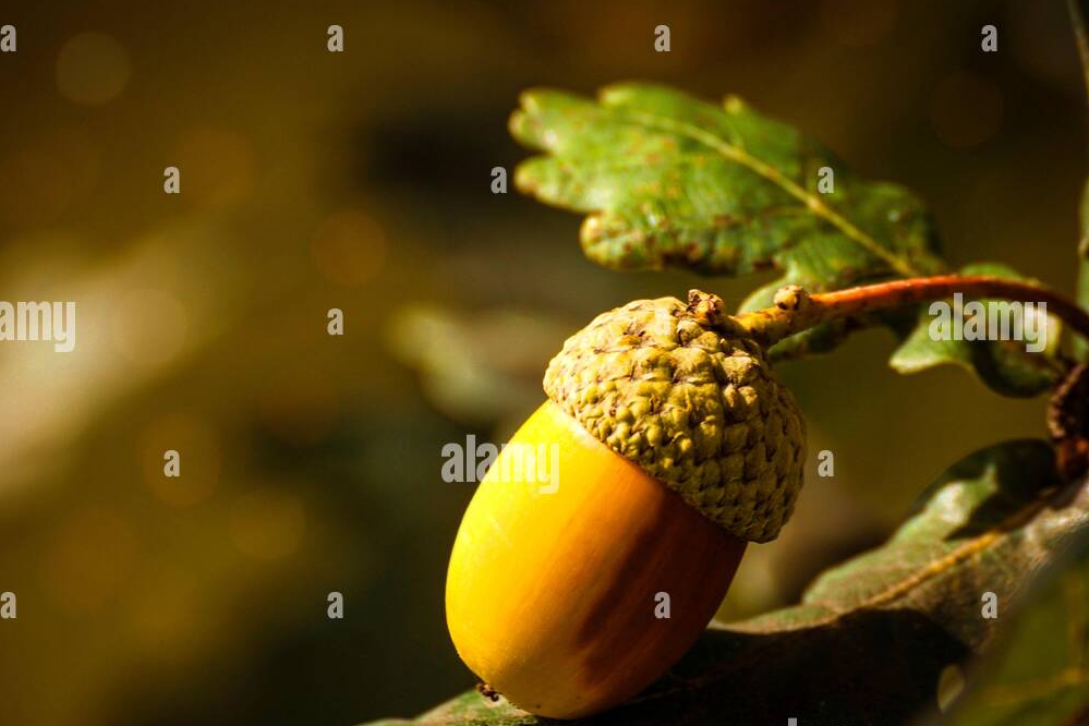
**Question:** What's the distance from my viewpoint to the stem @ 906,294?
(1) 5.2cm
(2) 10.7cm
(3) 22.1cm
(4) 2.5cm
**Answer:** (2)

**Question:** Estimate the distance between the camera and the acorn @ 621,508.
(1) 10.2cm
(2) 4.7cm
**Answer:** (1)

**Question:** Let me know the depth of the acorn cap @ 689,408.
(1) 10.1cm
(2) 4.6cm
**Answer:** (1)

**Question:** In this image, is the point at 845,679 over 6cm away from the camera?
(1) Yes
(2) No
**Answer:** (1)

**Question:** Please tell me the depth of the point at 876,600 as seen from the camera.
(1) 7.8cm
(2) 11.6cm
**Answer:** (2)

